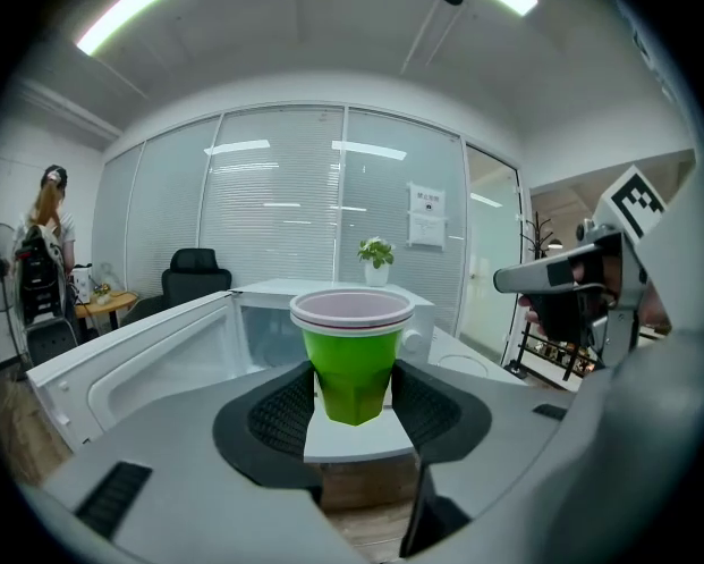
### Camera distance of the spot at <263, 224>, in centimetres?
Approximately 113.7 centimetres.

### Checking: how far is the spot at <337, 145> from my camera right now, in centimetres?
Approximately 112.0 centimetres.

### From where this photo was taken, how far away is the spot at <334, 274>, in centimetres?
Approximately 123.5 centimetres.

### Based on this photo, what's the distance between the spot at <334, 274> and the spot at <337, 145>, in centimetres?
Approximately 101.1 centimetres.

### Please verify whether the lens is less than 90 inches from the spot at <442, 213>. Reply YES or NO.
YES.

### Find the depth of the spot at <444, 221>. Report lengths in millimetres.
Approximately 1287 millimetres.

